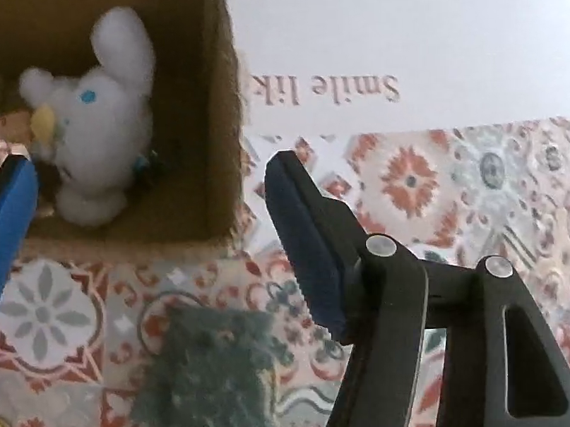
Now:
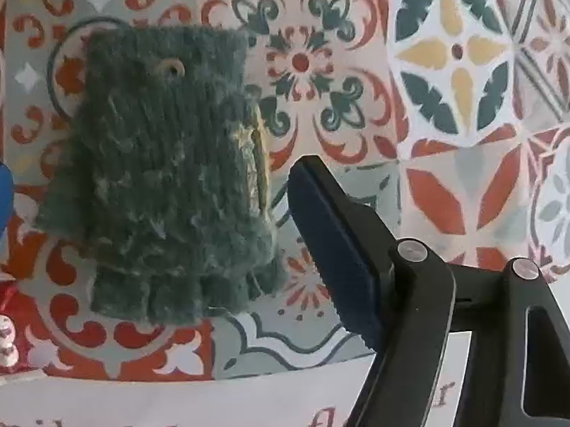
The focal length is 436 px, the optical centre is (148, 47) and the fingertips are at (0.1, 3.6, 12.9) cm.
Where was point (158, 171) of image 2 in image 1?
[212, 393]
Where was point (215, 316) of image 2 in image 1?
out of view
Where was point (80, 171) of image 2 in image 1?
[162, 391]
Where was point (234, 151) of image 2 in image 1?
[259, 384]
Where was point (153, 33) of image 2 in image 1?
[215, 314]
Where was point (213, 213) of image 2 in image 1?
[243, 416]
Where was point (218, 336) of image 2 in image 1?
out of view
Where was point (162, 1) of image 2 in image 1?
[219, 282]
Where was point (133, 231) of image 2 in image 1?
[194, 424]
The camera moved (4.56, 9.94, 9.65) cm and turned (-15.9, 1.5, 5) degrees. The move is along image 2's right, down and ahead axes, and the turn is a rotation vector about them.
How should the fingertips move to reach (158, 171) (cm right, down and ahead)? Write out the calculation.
In image 1: (212, 393)
Lens distortion: too large to triangulate
Depth by eye ≈ 15.8 cm
Right of the camera = (x - centre x) · depth / focal length = (158 - 148) · 15.8 / 436 = 0.4 cm
Down from the camera = (y - centre y) · depth / focal length = (171 - 47) · 15.8 / 436 = 4.5 cm
From the fingertips = (right, down, depth) - fingertips = (0.4, 4.5, 15.8) - (0.1, 3.6, 12.9) = (0.3, 0.9, 2.9) cm
Would closing now pinch that exact spot? no
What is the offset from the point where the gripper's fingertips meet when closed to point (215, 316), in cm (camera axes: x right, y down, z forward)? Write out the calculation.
In image 1: out of view, so can't triangulate
Depth by eye ≈ 16.7 cm
Right of the camera ≈ 3.0 cm
Down from the camera ≈ 12.1 cm
From the fingertips = (right, down, depth) - fingertips = (3.0, 12.1, 16.7) - (0.1, 3.6, 12.9) = (2.9, 8.5, 3.8) cm
Would closing now pinch that exact spot? no
